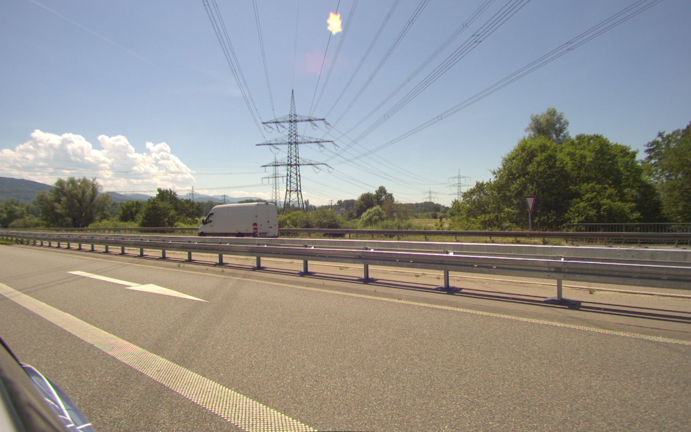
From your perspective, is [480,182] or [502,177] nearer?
[502,177]

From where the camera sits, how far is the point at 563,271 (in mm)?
5909

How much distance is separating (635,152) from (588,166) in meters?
4.37

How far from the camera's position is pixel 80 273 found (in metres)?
11.2

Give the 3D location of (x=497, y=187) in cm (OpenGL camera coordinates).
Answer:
(1702, 286, -3881)

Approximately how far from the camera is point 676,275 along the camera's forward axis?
5276 millimetres

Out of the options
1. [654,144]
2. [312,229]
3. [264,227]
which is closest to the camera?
[264,227]

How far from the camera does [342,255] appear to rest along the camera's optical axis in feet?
28.4

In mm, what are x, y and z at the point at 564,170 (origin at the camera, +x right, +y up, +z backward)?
(21523, 4156, -34419)

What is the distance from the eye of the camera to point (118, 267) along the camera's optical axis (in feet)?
40.2

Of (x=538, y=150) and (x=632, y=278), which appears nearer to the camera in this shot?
(x=632, y=278)

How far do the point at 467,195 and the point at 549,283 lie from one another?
35101mm

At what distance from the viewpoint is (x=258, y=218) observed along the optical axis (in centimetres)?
2139

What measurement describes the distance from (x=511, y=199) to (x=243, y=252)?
3250 cm

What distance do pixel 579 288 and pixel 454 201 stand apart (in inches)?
1509

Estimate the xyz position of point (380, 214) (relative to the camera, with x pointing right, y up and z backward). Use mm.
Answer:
(8199, 23, -71904)

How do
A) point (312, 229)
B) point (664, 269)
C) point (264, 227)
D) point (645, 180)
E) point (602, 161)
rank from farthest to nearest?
point (602, 161) → point (645, 180) → point (312, 229) → point (264, 227) → point (664, 269)

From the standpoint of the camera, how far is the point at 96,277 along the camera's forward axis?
9695mm

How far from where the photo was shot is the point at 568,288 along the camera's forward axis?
707 centimetres

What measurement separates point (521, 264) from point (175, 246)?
38.5 feet

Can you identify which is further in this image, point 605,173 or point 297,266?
point 605,173

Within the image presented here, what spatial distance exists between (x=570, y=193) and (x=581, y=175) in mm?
6994

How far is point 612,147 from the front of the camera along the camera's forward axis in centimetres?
3550
